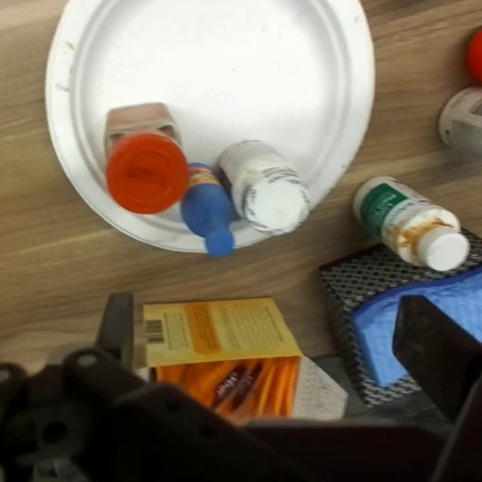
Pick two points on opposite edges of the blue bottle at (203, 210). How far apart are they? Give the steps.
True size ~ 3.3 cm
Edges: (181, 210), (233, 210)
Apparent size = 233 - 181 = 52 px
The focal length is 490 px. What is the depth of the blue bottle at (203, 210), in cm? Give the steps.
Depth = focal length * true size / apparent size = 490 * 3.3 / 52 = 31.1 cm
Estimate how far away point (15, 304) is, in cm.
39.9
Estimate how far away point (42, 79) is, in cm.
33.0
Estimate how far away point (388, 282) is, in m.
0.356
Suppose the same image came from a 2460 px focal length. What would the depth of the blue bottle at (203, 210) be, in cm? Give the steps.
Depth = focal length * true size / apparent size = 2460 * 3.3 / 52 = 156.1 cm
